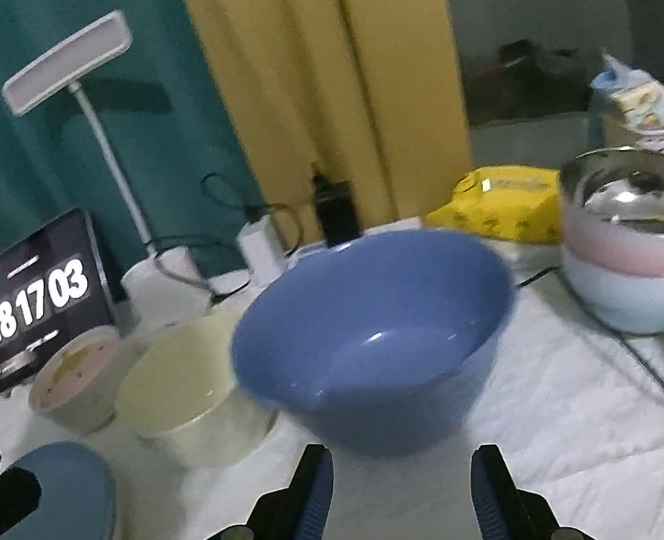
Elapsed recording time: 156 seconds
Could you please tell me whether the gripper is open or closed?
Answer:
The gripper is open, with a clear gap between its two dark fingers.
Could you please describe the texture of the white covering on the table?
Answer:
The white covering looks soft and slightly wrinkled, with faint quilted-looking creases.
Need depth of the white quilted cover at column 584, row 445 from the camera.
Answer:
Approx. 19.6 centimetres.
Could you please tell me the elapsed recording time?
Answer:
156 seconds
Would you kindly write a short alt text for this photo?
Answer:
A robot gripper reaches toward bowls on a white-covered table, with a lamp and teal and yellow curtains behind them.
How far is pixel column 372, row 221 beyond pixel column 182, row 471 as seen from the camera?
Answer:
Approx. 19.5 centimetres.
